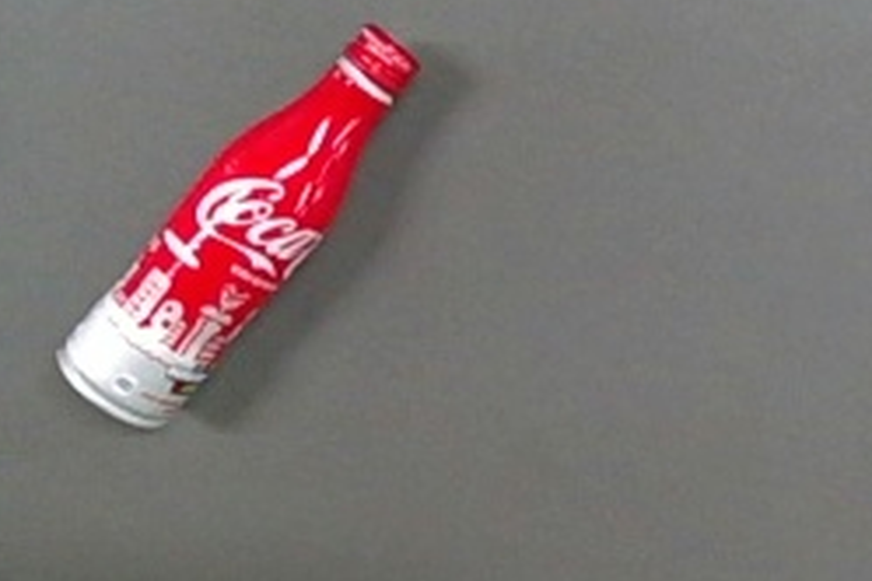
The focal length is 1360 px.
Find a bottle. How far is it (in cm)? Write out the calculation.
Pixel: (260, 204)
Edge pixels: (99, 405), (397, 42)
Apparent span = √((397 − 99)² + (405 − 42)²) = 470 px
Actual span ≈ 18.4 cm
Distance = focal length × actual span ÷ apparent span = 1360 × 18.4 ÷ 470 = 53.2 cm
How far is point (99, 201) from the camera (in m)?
0.574
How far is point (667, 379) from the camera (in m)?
0.586
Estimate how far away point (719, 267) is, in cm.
58.1
